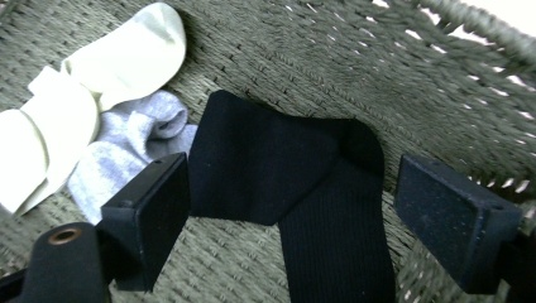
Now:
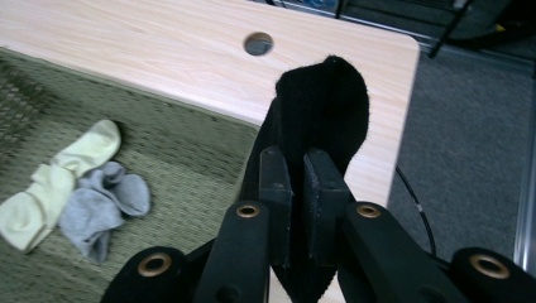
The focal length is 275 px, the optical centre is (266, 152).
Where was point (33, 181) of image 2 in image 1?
[33, 94]
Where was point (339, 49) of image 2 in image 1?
out of view
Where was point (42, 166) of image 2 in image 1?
[48, 69]
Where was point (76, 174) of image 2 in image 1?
[102, 104]
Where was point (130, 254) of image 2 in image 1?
[182, 264]
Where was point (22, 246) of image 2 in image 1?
[13, 205]
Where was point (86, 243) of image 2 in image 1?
hidden
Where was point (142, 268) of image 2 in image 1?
on the gripper
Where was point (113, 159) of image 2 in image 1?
[168, 87]
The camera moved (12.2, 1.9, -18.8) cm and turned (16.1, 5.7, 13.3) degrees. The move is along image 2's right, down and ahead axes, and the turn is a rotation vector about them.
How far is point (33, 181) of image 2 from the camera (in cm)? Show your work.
In image 1: (33, 94)
Lens distortion: small
With the camera's turn undone = (33, 94) rotated by (-16.1, -5.7, -13.3) degrees = (-19, 234)
Disparity in y = 234 − 181 = 53 px
Pixels from centre = 234 − 152 = 82 px
Depth = (focal length × move down − pixels from centre × move ahead) ÷ disparity = (275 × 1.9 − 82 × (-18.8)) ÷ 53 = (522.5 − (-1541.6)) ÷ 53 = 2064.1 ÷ 53 = 38.9 cm
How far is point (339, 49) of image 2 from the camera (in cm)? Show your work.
In image 1: out of view, so can't triangulate
Depth by eye ≈ 44.0 cm
